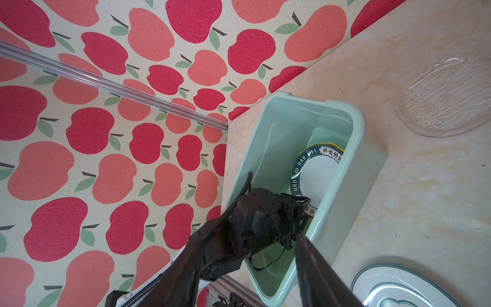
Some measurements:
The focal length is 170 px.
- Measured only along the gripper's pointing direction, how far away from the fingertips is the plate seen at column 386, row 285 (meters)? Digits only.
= 0.113
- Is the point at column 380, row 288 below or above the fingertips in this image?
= below
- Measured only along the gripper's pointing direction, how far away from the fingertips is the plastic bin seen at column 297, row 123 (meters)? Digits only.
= 0.402
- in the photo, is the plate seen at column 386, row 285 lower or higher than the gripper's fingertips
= lower
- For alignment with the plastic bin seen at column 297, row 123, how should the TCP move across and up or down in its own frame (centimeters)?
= 14.6 right, then 7.7 down
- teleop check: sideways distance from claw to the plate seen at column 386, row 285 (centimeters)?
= 26.1 right
